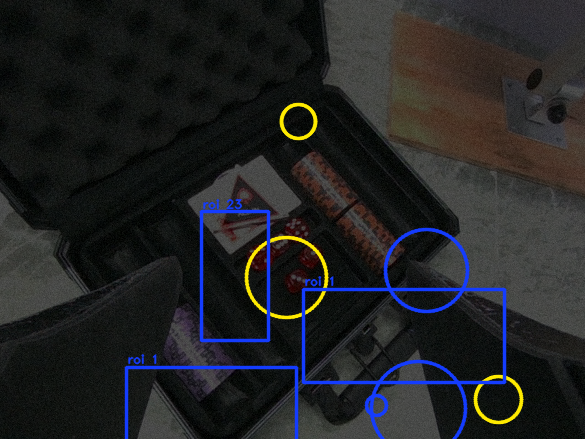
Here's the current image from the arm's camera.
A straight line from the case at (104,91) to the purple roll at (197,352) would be 21.3 centimetres long.
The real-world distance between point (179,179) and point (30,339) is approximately 30.2 centimetres.
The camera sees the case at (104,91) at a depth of 30.8 centimetres.
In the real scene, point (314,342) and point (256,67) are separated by 26.8 centimetres, point to point.
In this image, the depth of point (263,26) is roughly 37.6 centimetres.
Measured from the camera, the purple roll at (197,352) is 30.8 centimetres away.
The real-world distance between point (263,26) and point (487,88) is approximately 35.1 centimetres.
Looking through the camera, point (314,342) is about 34.5 centimetres away.
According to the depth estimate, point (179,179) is 36.5 centimetres from the camera.
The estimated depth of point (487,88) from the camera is 54.9 centimetres.
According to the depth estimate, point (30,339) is 7.4 centimetres from the camera.
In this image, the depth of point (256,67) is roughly 39.1 centimetres.
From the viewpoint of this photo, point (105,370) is 9.7 centimetres away.
